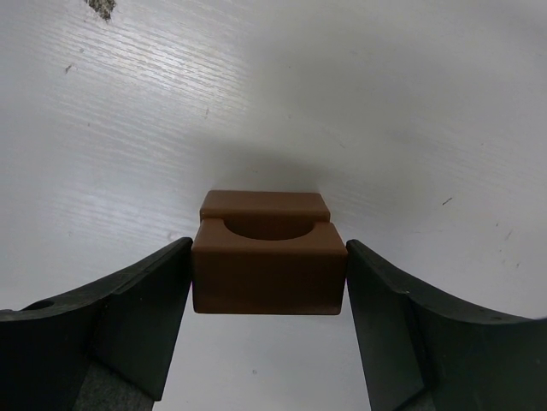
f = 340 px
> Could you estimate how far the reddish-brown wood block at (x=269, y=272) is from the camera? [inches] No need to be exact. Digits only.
5
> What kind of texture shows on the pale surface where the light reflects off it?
It has fine, streaky lines like wood grain.
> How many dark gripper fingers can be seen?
Two
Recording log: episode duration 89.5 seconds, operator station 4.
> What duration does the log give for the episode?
89.5 seconds
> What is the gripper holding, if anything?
It is holding a brown block with a curved notch in it.
